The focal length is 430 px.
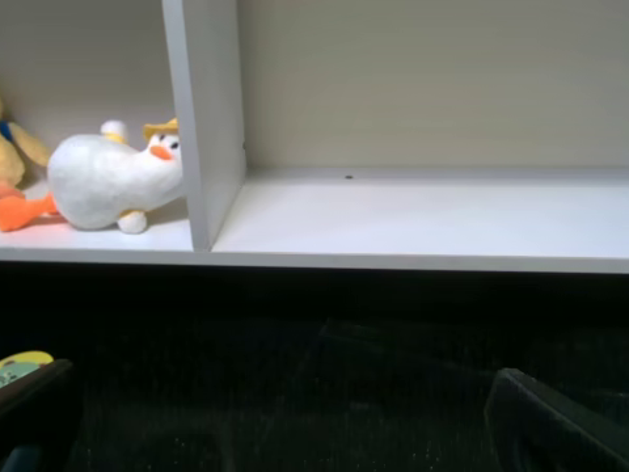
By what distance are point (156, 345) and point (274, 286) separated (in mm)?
129

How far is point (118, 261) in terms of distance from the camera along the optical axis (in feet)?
1.057

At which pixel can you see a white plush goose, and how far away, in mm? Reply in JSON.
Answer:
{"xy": [110, 177], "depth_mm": 324}

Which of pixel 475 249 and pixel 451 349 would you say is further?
pixel 451 349

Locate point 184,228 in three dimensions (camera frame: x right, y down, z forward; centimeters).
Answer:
(-10.7, -0.6, 34.6)

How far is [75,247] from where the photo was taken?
31.9 cm

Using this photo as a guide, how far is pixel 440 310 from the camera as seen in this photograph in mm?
400

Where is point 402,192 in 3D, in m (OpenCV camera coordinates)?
(0.084, -0.042, 0.418)

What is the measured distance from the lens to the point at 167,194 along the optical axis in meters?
0.340

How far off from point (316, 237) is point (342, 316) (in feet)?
0.312

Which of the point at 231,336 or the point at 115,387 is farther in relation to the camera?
the point at 231,336

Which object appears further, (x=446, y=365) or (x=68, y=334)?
(x=68, y=334)

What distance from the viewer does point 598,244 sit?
326 millimetres

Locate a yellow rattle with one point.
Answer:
(12, 374)

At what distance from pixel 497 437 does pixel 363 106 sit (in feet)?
1.315

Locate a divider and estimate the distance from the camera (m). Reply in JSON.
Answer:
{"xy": [201, 125], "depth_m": 0.288}

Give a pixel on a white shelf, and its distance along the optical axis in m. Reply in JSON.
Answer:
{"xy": [459, 224], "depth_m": 0.355}

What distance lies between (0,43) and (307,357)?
1.415 ft

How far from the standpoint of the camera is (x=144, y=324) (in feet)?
1.236

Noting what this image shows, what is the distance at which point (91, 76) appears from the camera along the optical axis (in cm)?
42.4

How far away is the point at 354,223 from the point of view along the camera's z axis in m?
0.357
